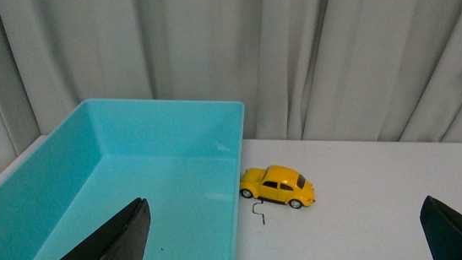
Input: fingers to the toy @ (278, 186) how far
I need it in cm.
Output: 36.2 cm
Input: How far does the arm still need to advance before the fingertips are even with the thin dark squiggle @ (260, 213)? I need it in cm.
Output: 26.1 cm
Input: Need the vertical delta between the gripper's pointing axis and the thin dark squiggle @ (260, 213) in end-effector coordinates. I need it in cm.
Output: down 25.7 cm
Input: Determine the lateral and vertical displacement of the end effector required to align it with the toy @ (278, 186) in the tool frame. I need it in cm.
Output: right 3.0 cm, then down 22.6 cm
